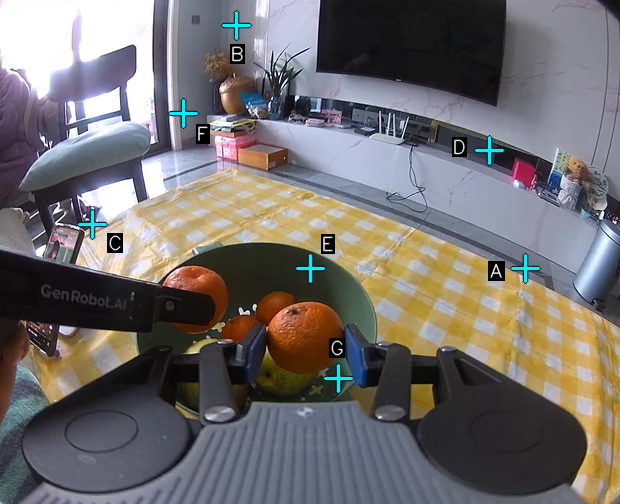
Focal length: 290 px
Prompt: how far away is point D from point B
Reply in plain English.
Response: Measured point to point, point B and point D are 231.7 cm apart.

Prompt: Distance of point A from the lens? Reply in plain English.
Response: The distance from the camera to point A comes out to 114.4 cm.

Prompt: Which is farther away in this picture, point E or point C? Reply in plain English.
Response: Out of point E and point C, the one further from the camera is point C.

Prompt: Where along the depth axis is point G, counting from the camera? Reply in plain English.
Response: From the lens, point G is about 24.4 cm away.

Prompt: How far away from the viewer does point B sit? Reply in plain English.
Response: The depth at point B is 191.5 cm.

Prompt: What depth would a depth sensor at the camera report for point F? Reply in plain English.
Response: Point F lies at roughly 226.7 cm from the camera.

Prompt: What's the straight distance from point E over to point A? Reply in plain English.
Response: Straight-line distance, point E to point A: 137.8 cm.

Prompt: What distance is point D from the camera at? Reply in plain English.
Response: Relative to the camera, point D sits at a depth of 141.6 cm.

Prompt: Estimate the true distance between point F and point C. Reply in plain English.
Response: The direct distance between point F and point C works out to 151.4 cm.

